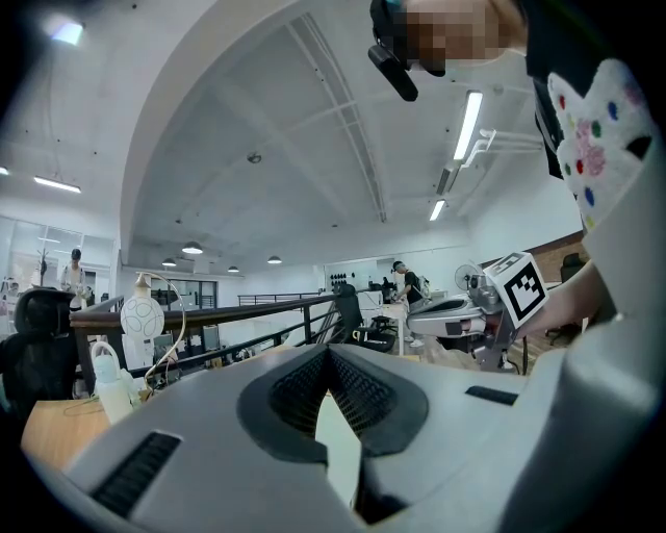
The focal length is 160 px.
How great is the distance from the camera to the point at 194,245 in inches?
119.47

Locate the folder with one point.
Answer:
(338,437)

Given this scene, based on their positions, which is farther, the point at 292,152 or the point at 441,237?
the point at 441,237

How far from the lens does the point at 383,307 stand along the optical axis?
2187 millimetres

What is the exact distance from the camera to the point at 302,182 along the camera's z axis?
290.1cm

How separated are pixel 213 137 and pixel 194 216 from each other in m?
2.542

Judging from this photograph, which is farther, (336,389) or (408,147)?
(408,147)

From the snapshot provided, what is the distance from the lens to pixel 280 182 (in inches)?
111.02

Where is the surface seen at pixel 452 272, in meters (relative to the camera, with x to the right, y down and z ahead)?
(3.918, 0.184, 4.345)

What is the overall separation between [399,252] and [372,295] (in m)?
3.157

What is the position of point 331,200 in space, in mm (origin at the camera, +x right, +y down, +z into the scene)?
(13, -1593, 3607)

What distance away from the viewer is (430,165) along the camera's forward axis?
8.332ft

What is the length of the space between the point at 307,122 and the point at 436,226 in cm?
484.3

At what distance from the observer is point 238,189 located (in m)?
2.784

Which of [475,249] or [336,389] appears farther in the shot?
[475,249]

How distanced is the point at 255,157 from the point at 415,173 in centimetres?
306.9

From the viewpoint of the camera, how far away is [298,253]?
5418 mm

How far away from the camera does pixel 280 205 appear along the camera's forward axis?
11.665 feet
